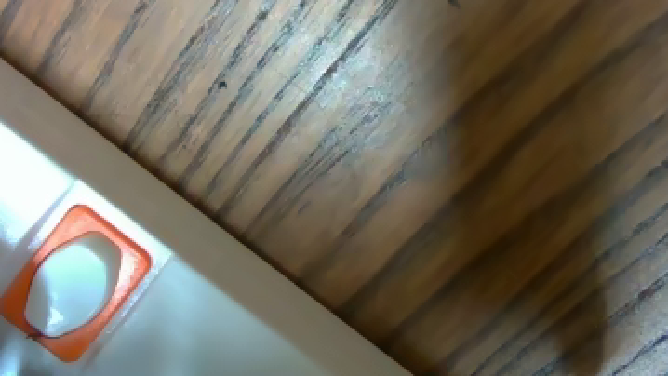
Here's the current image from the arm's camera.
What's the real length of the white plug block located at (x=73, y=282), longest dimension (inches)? 0.7 inches
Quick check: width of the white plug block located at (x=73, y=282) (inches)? 0.4 inches
